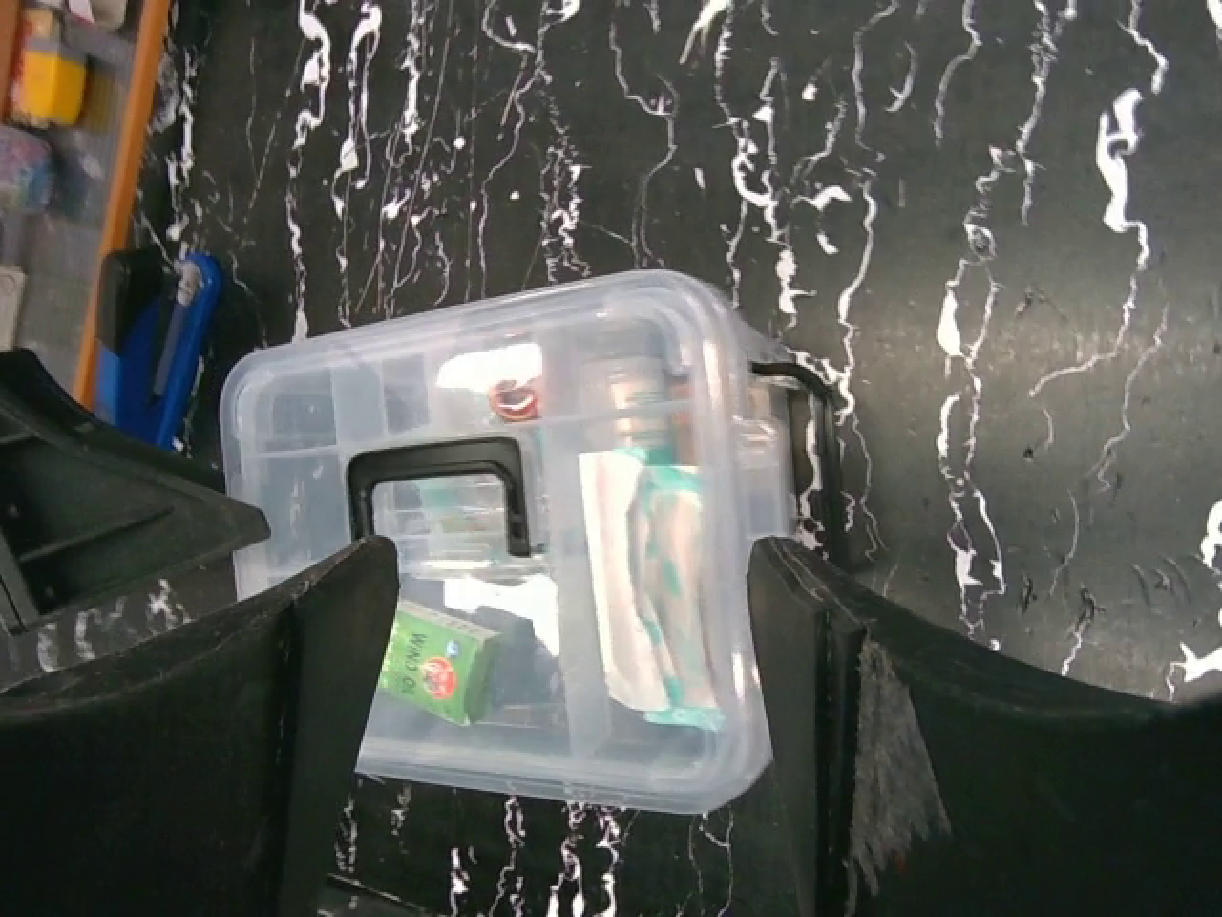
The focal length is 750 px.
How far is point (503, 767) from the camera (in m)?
0.27
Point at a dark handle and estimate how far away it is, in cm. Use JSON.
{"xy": [489, 453], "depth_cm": 25.1}
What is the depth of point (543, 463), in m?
0.24
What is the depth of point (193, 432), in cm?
51.0
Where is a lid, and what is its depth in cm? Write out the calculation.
Location: (566, 453)
Opposite edges: (493, 301), (536, 796)
Apparent span = √((536 − 493)² + (796 − 301)²) = 497 px
Actual span ≈ 17.1 cm
Depth = focal length × actual span / apparent span = 750 × 17.1 / 497 = 25.8 cm
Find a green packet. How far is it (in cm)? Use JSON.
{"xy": [440, 660], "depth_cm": 27.3}
